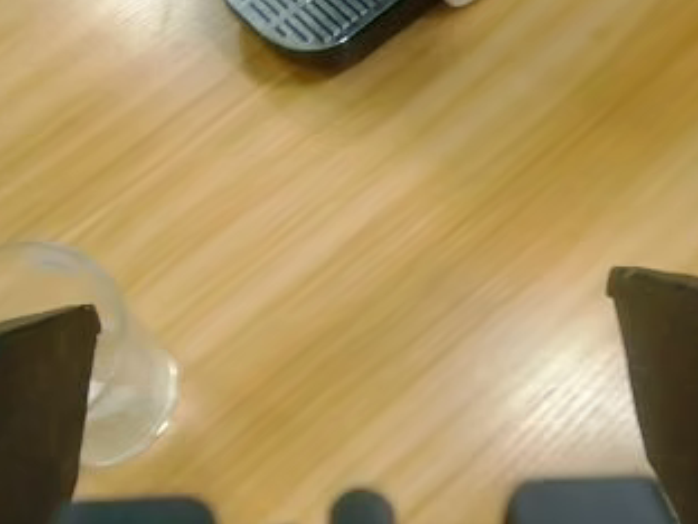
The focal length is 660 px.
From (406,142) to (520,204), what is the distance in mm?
66

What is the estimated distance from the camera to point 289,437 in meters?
0.290

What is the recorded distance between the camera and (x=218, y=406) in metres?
0.295

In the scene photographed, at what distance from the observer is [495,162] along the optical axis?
1.141 ft

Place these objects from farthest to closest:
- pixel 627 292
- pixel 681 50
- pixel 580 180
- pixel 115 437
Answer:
pixel 681 50
pixel 580 180
pixel 115 437
pixel 627 292

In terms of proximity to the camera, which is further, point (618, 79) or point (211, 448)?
point (618, 79)

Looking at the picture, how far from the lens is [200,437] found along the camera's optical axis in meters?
0.290

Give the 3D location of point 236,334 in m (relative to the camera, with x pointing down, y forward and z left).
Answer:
(0.034, 0.309, 0.053)

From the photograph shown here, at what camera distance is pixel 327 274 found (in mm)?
322

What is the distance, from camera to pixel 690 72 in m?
0.371

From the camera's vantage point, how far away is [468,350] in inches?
12.09

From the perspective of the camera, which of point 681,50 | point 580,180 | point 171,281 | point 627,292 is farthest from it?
point 681,50

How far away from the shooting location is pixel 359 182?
34.3 cm

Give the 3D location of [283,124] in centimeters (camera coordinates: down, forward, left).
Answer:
(-7.0, 35.6, 3.4)

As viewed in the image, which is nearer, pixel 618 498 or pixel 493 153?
pixel 618 498

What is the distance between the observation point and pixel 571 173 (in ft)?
1.133

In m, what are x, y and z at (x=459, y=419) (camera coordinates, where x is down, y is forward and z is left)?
(0.071, 0.294, -0.050)

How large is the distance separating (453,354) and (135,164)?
185 mm

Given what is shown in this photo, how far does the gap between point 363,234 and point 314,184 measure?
0.036 meters

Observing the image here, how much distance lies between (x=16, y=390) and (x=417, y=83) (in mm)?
307

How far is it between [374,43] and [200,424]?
0.216 m

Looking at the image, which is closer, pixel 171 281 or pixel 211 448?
pixel 211 448

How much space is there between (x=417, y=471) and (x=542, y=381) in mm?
72
